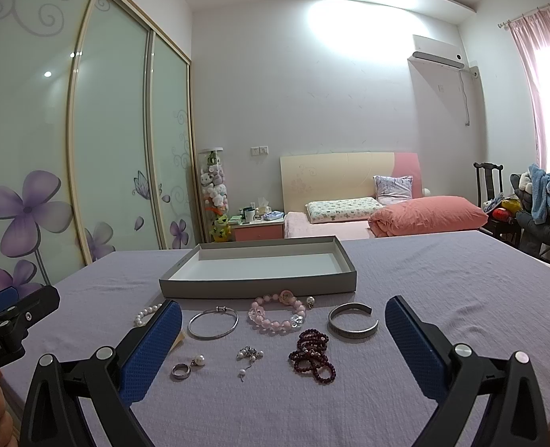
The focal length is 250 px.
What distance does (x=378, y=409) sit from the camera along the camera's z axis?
14.9 centimetres

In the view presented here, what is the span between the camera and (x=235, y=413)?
0.164 m

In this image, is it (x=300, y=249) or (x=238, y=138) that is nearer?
(x=300, y=249)

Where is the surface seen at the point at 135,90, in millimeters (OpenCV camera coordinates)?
(-978, -933, 1326)

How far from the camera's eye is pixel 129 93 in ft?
4.127

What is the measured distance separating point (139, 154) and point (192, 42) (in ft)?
5.692

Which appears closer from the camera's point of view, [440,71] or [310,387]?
[310,387]

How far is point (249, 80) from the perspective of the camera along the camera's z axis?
7.299 ft

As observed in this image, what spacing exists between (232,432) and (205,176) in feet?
7.433

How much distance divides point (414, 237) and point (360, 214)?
139.9cm

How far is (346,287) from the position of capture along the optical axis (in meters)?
0.353

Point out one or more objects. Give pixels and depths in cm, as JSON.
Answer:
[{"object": "grey tray", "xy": [257, 285], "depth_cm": 36.0}, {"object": "desk", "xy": [444, 281], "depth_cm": 33.3}]

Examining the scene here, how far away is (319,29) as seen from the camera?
204.0 cm

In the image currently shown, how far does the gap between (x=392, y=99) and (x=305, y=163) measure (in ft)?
4.027

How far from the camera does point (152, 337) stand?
0.256 feet

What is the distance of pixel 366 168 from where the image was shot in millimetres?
2286

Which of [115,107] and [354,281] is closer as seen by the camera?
[354,281]

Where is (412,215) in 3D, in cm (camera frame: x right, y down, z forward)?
(75.7, -4.7, 120.9)
